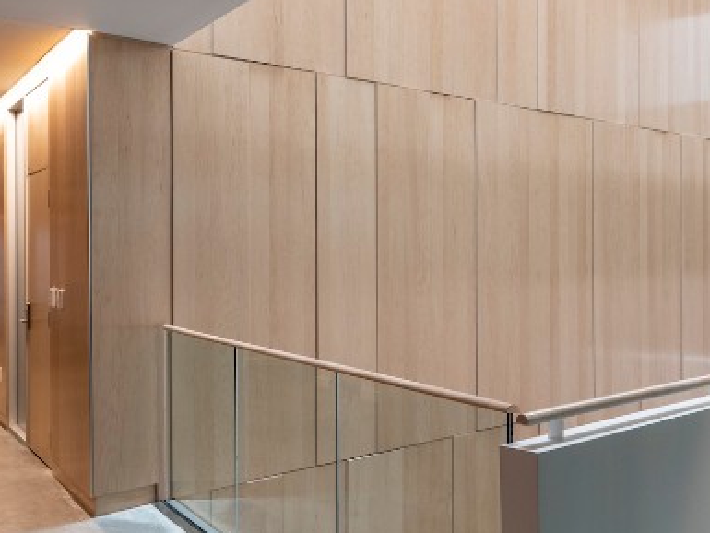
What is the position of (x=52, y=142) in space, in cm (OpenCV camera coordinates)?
(-209, -84, 609)

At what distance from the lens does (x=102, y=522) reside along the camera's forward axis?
5198 millimetres

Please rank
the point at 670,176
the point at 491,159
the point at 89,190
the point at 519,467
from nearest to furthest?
the point at 519,467 < the point at 89,190 < the point at 491,159 < the point at 670,176

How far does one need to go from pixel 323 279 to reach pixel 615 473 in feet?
12.1

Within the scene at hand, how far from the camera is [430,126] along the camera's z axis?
7.26 meters

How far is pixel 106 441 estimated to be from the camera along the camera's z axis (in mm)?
5401

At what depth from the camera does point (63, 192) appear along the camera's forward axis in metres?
5.84

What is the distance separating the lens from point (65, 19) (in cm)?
504

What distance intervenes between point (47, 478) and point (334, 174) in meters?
2.92

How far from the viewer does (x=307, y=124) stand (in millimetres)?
6390

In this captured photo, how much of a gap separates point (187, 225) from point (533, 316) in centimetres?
367

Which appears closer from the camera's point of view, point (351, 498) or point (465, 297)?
point (351, 498)

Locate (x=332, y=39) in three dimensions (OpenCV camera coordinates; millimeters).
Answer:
(-196, -1602, 6564)

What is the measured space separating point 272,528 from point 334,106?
3.31 m

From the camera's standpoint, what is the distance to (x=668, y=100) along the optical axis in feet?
34.3

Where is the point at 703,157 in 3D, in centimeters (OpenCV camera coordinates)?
(388, -123, 1103)

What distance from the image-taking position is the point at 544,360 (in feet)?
27.4

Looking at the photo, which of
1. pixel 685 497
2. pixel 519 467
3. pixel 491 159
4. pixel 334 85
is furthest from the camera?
pixel 491 159

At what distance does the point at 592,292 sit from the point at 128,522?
5.32 meters

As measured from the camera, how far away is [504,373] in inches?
312

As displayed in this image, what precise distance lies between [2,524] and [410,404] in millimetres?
3007

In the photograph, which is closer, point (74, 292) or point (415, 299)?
point (74, 292)
